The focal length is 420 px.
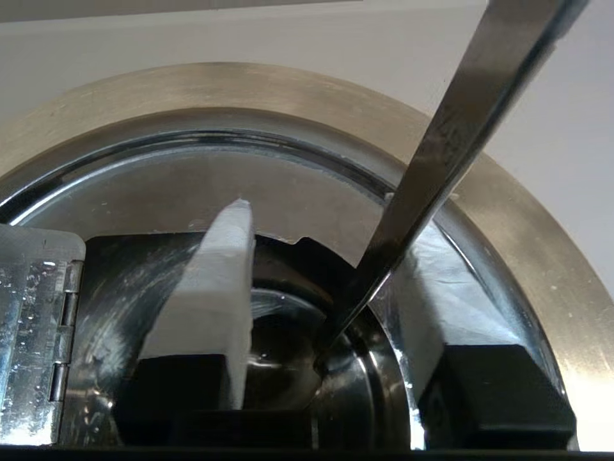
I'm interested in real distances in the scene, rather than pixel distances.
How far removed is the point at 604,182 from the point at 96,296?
21.9cm

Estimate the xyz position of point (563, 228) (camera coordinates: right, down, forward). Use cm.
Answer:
(10.9, -0.1, 18.2)

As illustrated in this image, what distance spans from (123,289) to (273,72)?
118 mm

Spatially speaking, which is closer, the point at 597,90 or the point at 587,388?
the point at 587,388

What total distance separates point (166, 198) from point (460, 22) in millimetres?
177

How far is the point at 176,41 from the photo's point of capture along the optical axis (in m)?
0.21

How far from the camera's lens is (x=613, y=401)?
0.14 m

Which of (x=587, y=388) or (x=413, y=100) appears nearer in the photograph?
(x=587, y=388)

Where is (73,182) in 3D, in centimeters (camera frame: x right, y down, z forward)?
(-9.8, -2.0, 16.9)

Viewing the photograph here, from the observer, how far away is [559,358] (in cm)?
15.0

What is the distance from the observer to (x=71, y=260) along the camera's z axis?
0.490 ft

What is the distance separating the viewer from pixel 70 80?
0.655 feet

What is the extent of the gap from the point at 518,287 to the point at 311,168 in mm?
93

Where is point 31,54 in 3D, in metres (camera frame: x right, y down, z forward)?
(-0.141, -0.090, 0.203)

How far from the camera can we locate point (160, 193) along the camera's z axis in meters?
0.17

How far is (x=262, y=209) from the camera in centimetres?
17.0

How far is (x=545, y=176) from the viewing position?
0.19 meters

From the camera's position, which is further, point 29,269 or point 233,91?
point 233,91

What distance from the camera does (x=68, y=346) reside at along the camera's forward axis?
5.46 inches

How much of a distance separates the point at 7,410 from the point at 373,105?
179 mm
